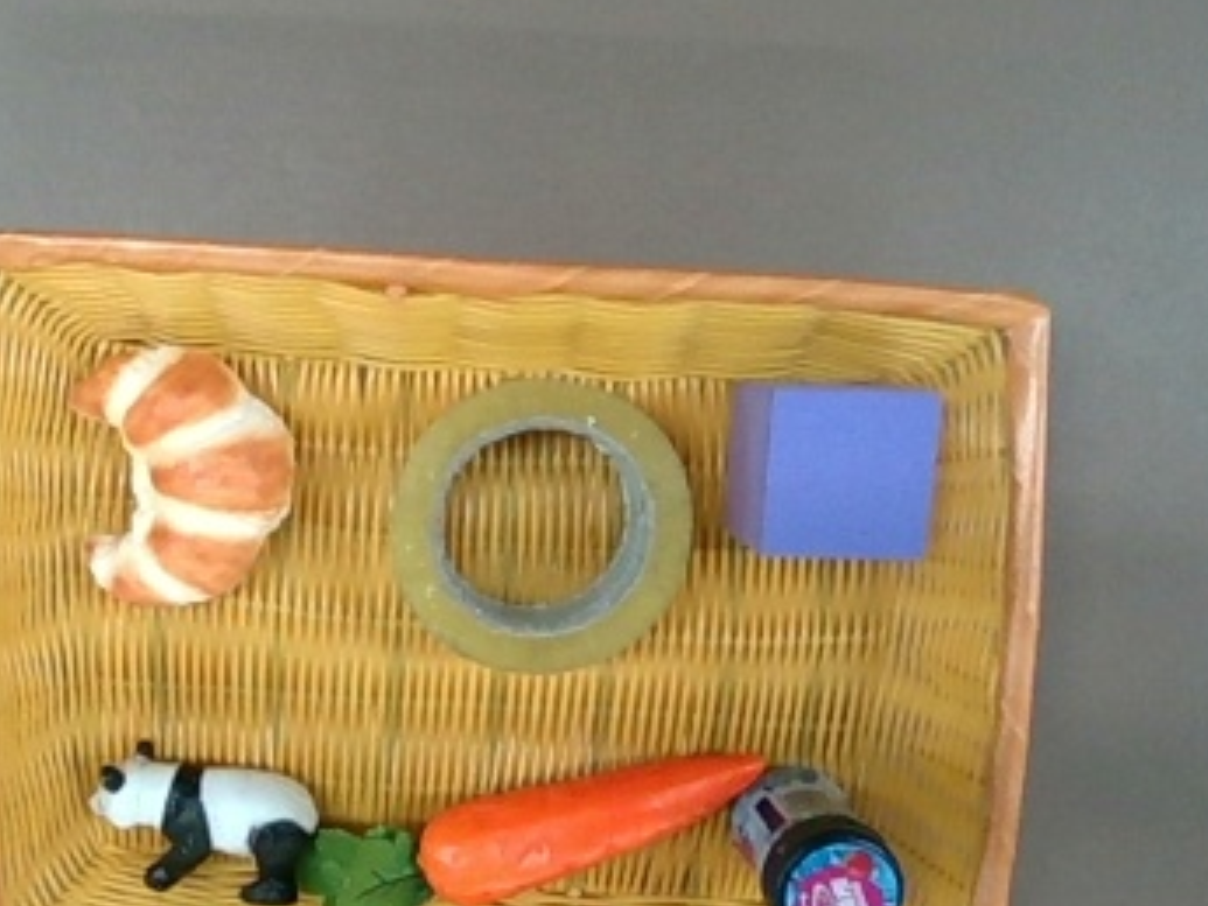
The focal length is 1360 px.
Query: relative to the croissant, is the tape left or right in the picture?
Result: right
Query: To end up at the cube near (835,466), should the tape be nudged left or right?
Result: right
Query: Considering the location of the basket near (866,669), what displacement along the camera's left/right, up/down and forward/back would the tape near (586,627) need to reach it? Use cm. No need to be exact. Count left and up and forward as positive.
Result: [-12, -2, +5]
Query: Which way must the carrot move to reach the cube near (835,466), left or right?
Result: right
